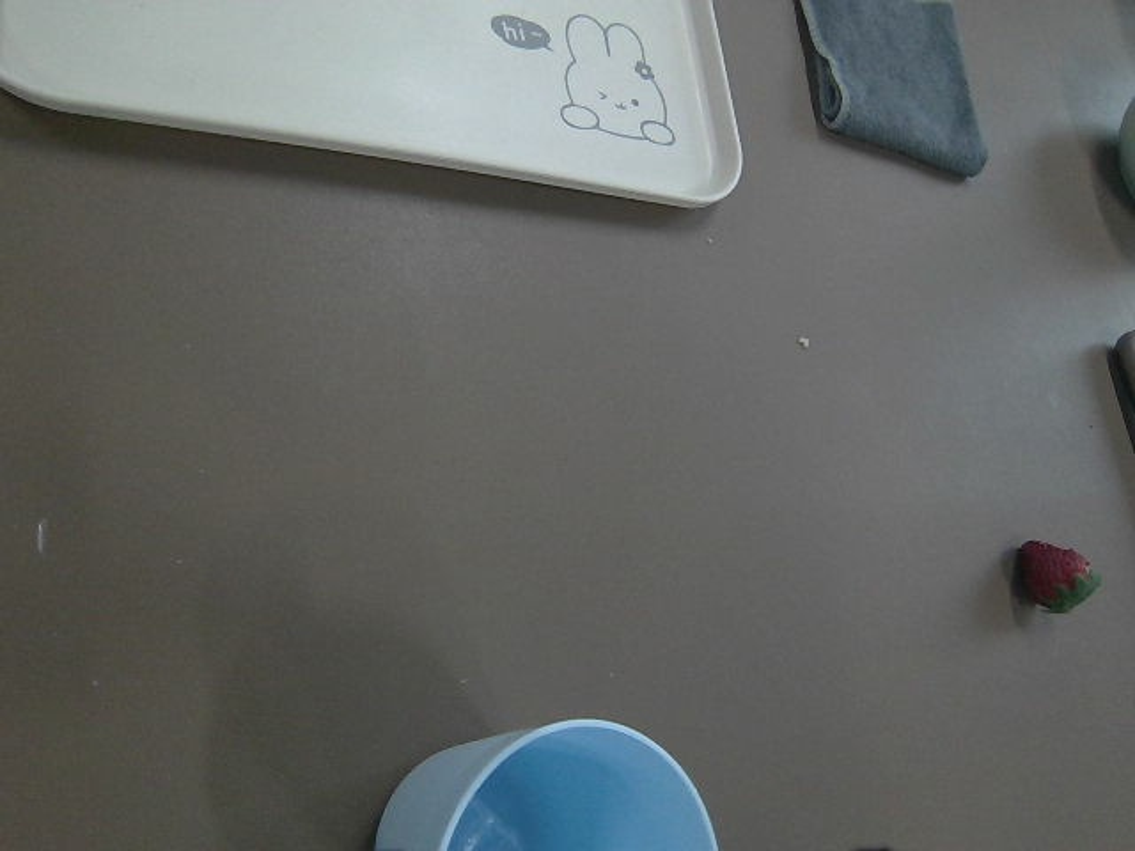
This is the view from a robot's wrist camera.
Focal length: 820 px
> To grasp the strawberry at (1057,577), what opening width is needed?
Close to 3.0 cm.
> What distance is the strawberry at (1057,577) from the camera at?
39.7 cm from the camera.
